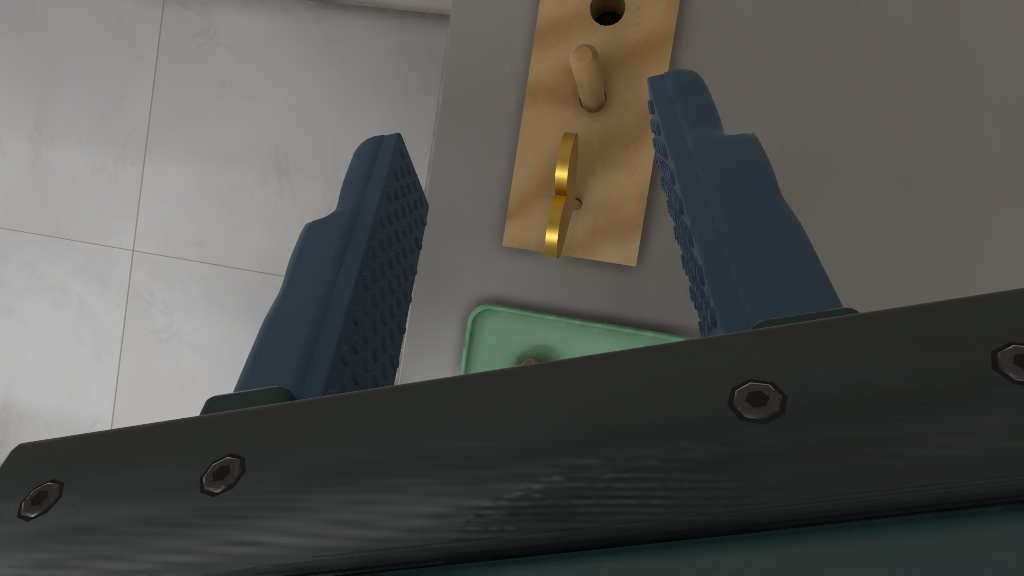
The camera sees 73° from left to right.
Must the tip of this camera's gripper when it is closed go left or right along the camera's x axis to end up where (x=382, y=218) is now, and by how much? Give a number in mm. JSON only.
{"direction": "left", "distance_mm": 27}

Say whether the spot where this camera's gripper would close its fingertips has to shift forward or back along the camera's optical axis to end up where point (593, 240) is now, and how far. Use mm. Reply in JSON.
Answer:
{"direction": "forward", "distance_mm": 208}

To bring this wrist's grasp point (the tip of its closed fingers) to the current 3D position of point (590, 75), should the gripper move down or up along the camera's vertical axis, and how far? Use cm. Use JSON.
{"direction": "up", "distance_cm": 5.8}

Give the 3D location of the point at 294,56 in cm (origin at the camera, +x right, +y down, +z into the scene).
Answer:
(-38.2, -40.7, 122.3)

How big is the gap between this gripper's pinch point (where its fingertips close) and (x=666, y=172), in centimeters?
3.9

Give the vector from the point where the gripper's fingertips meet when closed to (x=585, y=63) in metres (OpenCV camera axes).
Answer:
(0.026, -0.060, 0.132)

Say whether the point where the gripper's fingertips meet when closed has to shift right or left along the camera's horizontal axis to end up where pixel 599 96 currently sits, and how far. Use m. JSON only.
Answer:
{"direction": "right", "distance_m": 0.038}

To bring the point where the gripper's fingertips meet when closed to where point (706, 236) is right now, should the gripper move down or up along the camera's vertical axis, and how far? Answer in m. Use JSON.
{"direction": "down", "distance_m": 0.023}

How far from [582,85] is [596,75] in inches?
0.45

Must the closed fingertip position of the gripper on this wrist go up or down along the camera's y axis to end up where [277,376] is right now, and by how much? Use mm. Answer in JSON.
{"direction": "down", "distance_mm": 43}

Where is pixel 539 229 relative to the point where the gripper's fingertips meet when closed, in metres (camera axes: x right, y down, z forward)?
(0.010, 0.000, 0.213)

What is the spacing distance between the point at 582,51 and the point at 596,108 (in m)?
0.07

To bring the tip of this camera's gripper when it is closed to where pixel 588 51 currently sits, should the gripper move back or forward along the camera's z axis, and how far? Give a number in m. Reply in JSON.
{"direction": "forward", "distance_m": 0.132}

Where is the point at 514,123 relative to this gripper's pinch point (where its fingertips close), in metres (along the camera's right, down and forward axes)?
(-0.003, -0.063, 0.248)

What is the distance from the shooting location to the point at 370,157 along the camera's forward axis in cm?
14.0

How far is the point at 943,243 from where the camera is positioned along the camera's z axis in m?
0.36

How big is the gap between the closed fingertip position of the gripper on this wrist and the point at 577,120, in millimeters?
217

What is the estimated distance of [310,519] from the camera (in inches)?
2.41

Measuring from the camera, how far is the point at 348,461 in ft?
0.21
